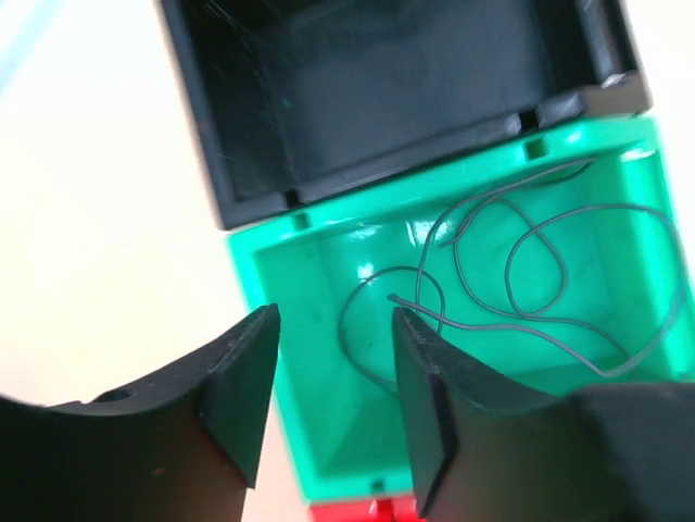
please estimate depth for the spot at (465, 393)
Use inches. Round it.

approx. 3 inches

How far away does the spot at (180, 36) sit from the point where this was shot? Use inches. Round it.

approx. 7 inches

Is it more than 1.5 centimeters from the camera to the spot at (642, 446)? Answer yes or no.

yes

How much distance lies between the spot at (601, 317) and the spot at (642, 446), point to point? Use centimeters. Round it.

approx. 22 centimeters

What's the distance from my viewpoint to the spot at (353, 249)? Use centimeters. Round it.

approx. 25 centimeters

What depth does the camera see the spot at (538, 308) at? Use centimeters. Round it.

approx. 23 centimeters

